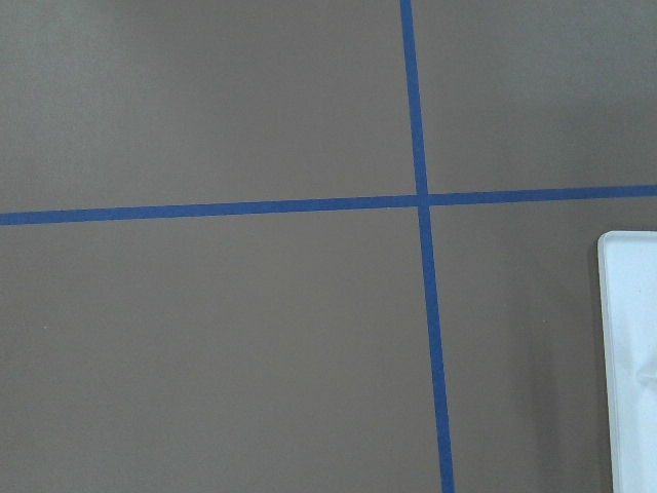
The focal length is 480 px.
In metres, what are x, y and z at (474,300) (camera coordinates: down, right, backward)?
(0.042, 0.120, -0.395)

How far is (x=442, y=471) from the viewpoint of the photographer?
0.375 metres

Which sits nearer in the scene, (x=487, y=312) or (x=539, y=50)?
(x=487, y=312)

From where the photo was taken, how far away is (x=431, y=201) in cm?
40.5

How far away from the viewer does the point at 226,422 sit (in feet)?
1.225

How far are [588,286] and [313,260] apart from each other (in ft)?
0.760

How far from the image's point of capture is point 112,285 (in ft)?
1.259

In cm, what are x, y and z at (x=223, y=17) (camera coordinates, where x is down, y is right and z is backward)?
(-20.3, -9.3, -41.9)

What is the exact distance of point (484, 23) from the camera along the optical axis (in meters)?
0.429

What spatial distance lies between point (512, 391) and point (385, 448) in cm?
11.2

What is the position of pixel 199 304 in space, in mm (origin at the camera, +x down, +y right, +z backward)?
(44, -104, -385)

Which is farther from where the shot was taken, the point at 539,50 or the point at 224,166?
the point at 539,50

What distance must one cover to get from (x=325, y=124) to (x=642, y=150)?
0.915ft

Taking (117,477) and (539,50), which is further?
(539,50)

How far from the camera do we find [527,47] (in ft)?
1.402

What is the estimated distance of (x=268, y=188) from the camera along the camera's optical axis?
400 mm

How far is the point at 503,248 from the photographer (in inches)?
15.82

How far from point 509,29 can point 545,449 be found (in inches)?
14.23

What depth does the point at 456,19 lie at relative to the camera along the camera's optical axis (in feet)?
1.406

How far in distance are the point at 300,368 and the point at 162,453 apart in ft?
0.405

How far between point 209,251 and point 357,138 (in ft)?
0.514
